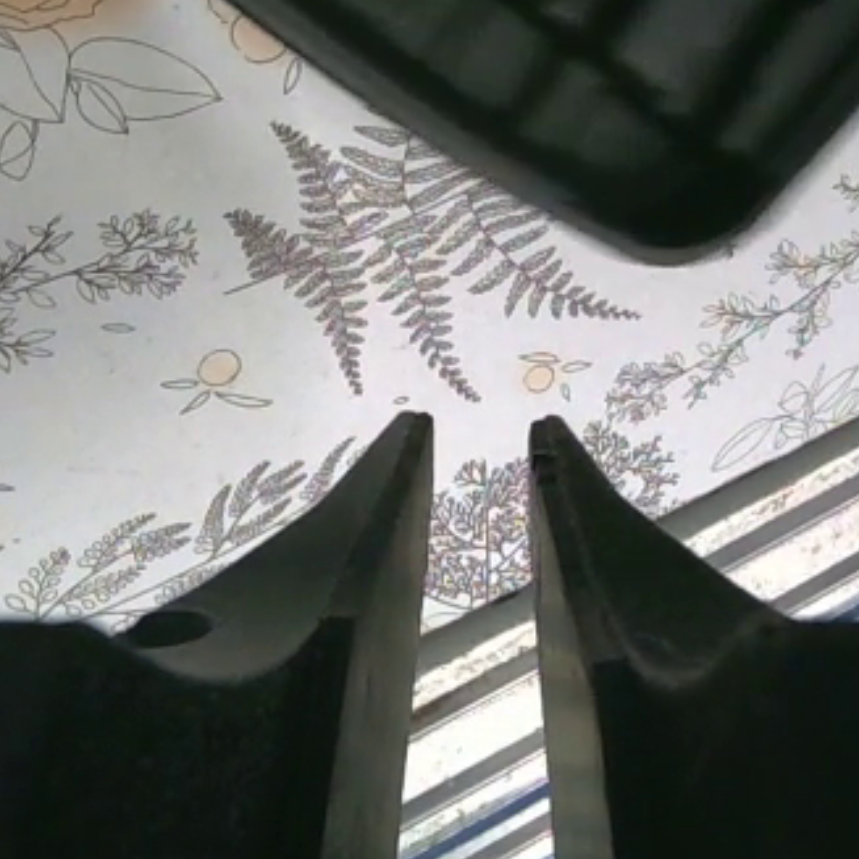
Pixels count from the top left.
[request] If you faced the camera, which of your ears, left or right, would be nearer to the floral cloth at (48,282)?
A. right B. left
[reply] A
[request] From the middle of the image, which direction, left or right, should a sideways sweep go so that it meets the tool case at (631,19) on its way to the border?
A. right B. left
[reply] A
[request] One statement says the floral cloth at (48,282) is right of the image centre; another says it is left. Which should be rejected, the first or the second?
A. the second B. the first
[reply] B
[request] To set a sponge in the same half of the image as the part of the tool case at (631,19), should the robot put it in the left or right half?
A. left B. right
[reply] B
